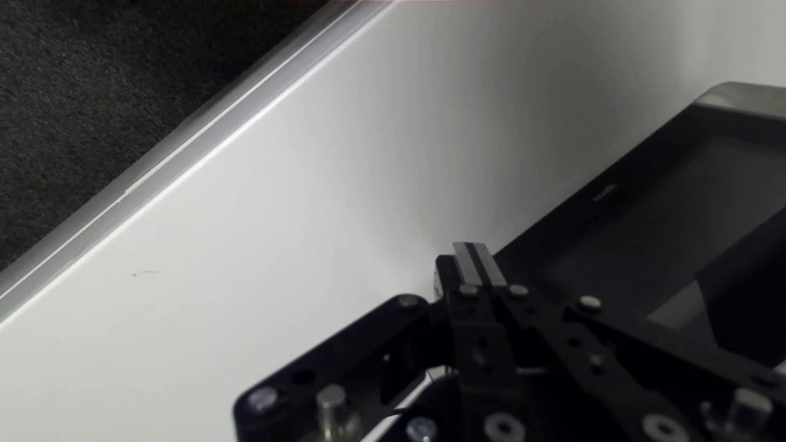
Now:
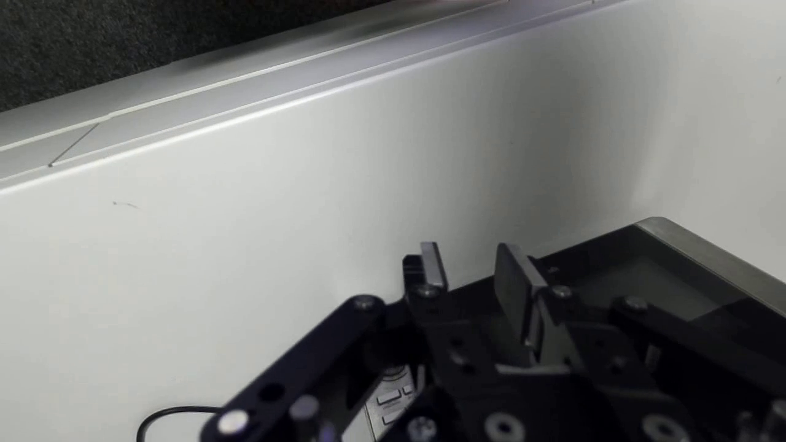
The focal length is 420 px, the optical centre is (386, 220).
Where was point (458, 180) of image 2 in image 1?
[465, 130]
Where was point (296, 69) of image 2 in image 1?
[269, 80]
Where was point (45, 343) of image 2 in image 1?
[132, 420]
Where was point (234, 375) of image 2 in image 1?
hidden
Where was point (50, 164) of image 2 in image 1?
[73, 258]
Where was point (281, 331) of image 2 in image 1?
hidden
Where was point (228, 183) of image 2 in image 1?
[229, 219]
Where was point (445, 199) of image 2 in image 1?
[459, 156]
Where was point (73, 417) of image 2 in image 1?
out of view
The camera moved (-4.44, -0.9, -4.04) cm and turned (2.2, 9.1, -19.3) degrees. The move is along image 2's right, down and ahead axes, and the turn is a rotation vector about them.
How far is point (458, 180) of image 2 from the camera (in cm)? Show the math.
Match in image 1: (465, 130)
Lens distortion: small
Corrected for the turn = (465, 130) rotated by (-2.2, -9.1, 19.3) degrees = (420, 167)
Disparity in x = 420 - 458 = -38 px
Pixels from centre = 420 - 386 = 34 px
Depth = (focal length * move right - pixels from centre * move ahead) / disparity = (420 * (-4.44) - 34 * (-4.04)) / (-38) = (-1864.8 - (-137.36)) / (-38) = -1727.44 / (-38) = 45.5 cm
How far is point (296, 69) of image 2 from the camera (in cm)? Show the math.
Match in image 1: (269, 80)
Lens distortion: small
Corrected for the turn = (269, 80) rotated by (-2.2, -9.1, 19.3) degrees = (250, 48)
Disparity in x = 250 - 296 = -46 px
Pixels from centre = 250 - 386 = -136 px
Depth = (focal length * move right - pixels from centre * move ahead) / disparity = (420 * (-4.44) - (-136) * (-4.04)) / (-46) = (-1864.8 - 549.44) / (-46) = -2414.24 / (-46) = 52.5 cm
